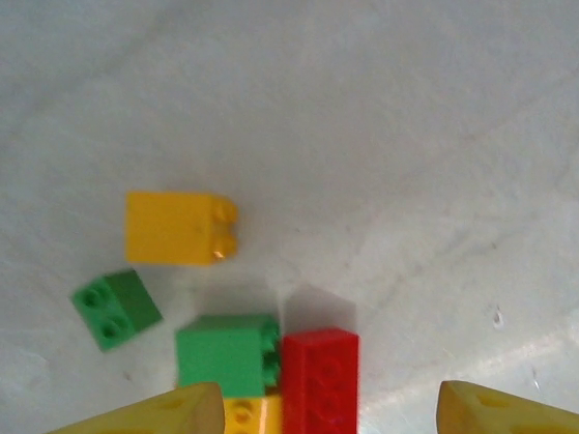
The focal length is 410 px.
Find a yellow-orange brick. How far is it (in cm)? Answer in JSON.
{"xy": [176, 228], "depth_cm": 17.6}
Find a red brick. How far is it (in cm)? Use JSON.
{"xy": [319, 402], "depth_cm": 18.4}
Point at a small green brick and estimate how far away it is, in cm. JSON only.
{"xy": [114, 308], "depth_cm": 18.3}
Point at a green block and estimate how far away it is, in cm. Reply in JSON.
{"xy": [226, 354], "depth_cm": 17.9}
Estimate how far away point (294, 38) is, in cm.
20.0
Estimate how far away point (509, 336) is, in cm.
20.6
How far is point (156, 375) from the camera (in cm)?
21.3
